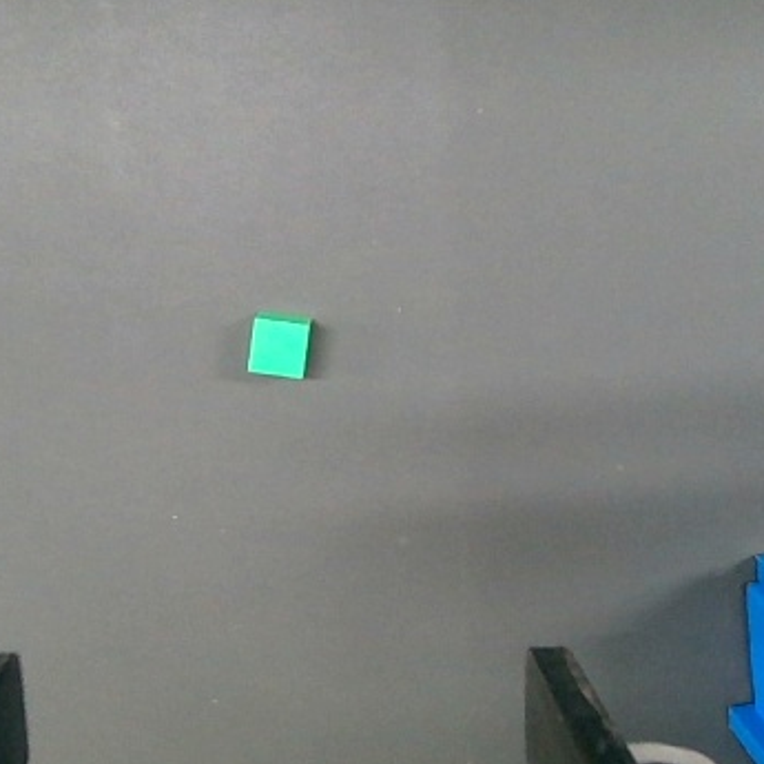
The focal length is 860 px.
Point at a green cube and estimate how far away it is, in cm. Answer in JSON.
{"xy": [277, 350], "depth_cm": 54.5}
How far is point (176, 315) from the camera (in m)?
0.573
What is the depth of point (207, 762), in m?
0.640
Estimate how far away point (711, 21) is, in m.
0.527
